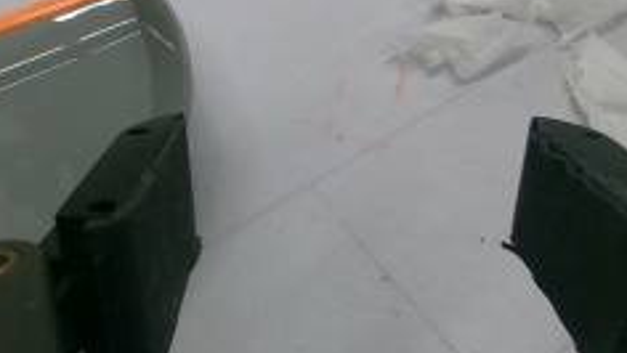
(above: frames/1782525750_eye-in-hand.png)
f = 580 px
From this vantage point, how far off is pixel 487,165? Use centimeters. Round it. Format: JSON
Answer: {"result_cm": 21}
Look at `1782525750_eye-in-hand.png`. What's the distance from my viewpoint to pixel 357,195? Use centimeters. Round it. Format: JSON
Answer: {"result_cm": 20}
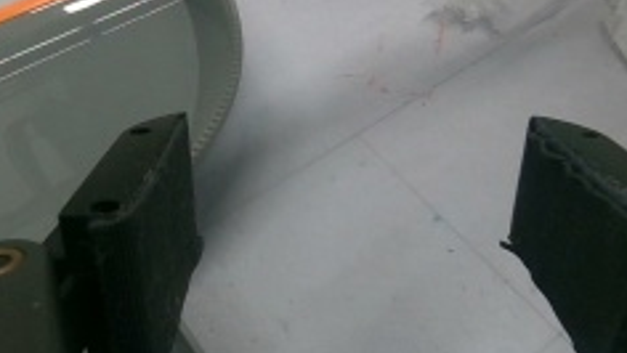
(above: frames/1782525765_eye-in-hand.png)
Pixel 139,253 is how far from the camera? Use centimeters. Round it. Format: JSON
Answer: {"result_cm": 8}
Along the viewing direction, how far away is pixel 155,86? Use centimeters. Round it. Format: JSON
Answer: {"result_cm": 22}
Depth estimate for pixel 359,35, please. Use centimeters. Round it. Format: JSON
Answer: {"result_cm": 23}
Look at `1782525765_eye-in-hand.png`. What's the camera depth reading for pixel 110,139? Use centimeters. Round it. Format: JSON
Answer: {"result_cm": 21}
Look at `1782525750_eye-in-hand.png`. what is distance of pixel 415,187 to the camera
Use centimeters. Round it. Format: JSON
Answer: {"result_cm": 20}
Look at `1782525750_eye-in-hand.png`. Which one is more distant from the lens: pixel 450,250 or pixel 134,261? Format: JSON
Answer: {"result": "pixel 450,250"}
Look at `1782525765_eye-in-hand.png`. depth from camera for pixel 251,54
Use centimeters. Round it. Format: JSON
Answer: {"result_cm": 23}
